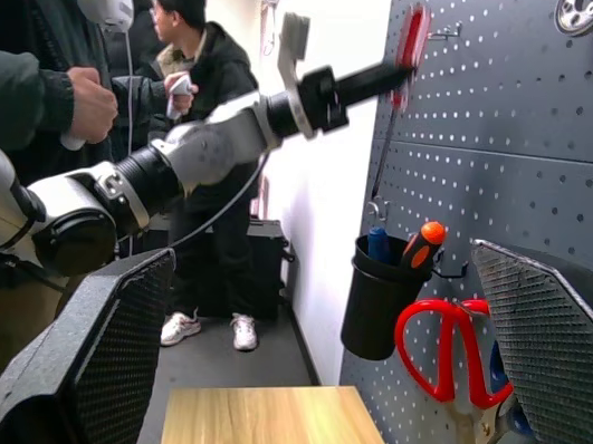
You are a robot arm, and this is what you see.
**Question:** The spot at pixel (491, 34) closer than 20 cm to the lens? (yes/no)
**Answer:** no

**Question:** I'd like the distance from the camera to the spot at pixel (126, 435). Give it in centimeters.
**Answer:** Looks like 7.2 cm.

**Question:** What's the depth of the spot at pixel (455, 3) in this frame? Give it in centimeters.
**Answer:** 46.1 cm.

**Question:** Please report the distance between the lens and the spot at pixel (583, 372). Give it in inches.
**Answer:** The spot at pixel (583, 372) sits about 2.7 in away.

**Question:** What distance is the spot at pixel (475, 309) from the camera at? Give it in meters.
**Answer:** The camera is 0.339 m from the spot at pixel (475, 309).

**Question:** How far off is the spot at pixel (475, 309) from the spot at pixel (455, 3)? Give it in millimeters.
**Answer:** About 321 mm apart.

